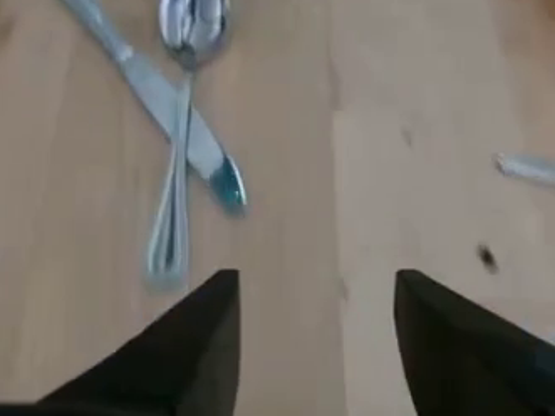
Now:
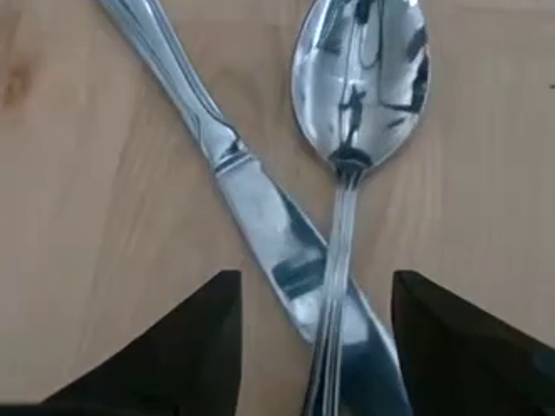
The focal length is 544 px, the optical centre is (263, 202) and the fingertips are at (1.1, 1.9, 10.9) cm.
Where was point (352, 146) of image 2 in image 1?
[188, 43]
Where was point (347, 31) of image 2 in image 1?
out of view
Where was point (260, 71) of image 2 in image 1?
[143, 16]
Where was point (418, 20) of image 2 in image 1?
out of view
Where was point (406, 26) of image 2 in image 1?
out of view
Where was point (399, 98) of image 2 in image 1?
[213, 17]
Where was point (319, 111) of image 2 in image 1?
[170, 26]
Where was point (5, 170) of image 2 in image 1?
[1, 78]
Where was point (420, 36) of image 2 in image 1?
out of view
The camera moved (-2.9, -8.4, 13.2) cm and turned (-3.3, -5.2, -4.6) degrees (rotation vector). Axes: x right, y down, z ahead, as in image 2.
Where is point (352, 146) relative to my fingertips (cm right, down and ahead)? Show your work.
Match in image 1: (188, 43)
Lens distortion: small
Without the rotation = (188, 43) rotated by (3.3, 5.2, 4.6) degrees = (251, 6)
Parallax in y = 6 - 146 = -140 px
Pixels from centre = 6 - 202 = -196 px
Depth = (focal length * move down - pixels from centre * move ahead) / parallax = (544 * (-8.4) - (-196) * 13.2) / (-140) = (-4569.6 - (-2587.2)) / (-140) = -1982.4 / (-140) = 14.2 cm
Right of the camera = (x - centre x) * depth / focal length = (352 - 263) * 14.2 / 544 = 2.3 cm
Down from the camera = (y - centre y) * depth / focal length = (146 - 202) * 14.2 / 544 = -1.5 cm
Offset = (right, down, depth) - fingertips = (2.3, -1.5, 14.2) - (1.1, 1.9, 10.9) = (1.2, -3.4, 3.3) cm
Between the fingers? no
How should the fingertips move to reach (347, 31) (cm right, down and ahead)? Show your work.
Match in image 1: out of view, so can't triangulate
Estimated depth: about 15.7 cm
Right of the camera = (x - centre x) * depth / focal length = (347 - 263) * 15.7 / 544 = 2.4 cm
Down from the camera = (y - centre y) * depth / focal length = (31 - 202) * 15.7 / 544 = -4.9 cm
Offset = (right, down, depth) - fingertips = (2.4, -4.9, 15.7) - (1.1, 1.9, 10.9) = (1.3, -6.8, 4.8) cm
Between the fingers? no
